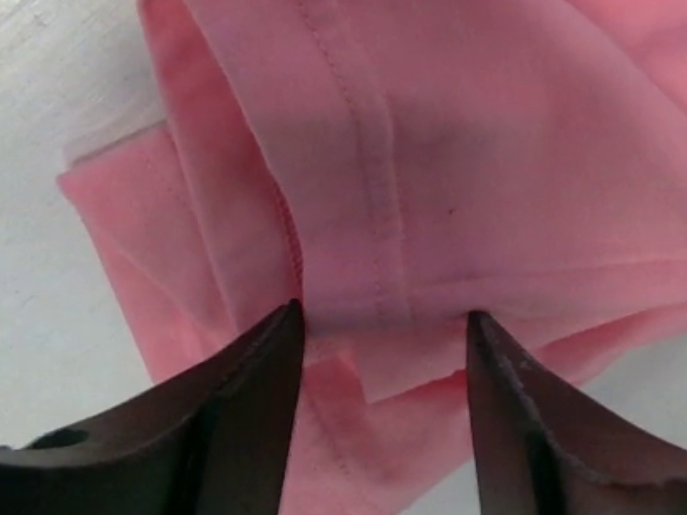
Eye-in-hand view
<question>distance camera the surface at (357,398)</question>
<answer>approx. 6.5 inches</answer>
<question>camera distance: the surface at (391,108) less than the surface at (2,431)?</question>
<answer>yes</answer>
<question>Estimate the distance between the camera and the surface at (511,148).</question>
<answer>approx. 4.9 inches</answer>
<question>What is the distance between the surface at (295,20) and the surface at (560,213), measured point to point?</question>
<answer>approx. 2.5 inches</answer>
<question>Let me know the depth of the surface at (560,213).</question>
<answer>approx. 5.2 inches</answer>
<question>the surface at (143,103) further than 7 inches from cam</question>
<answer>no</answer>
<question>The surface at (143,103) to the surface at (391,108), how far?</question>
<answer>approx. 2.1 inches</answer>
